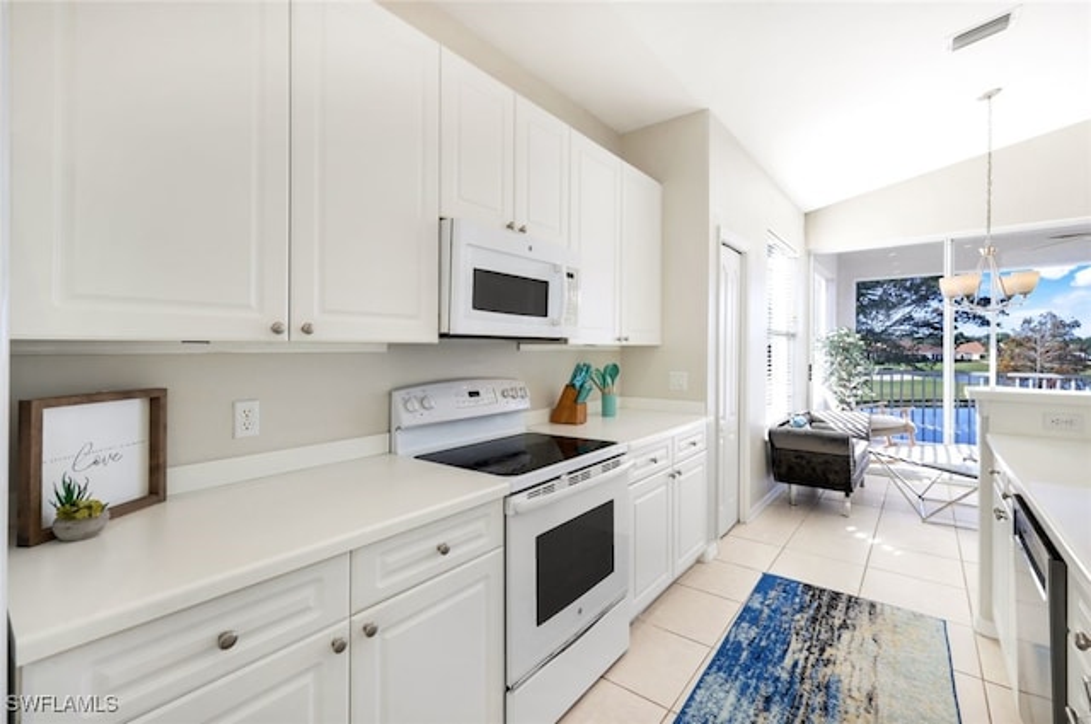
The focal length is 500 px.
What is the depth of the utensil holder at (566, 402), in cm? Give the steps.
Opposite edges: (568, 383), (568, 425)
Actual size ≈ 22.4 cm
Apparent size = 425 - 383 = 42 px
Distance = focal length × actual size / apparent size = 500 × 22.4 / 42 = 266.7 cm
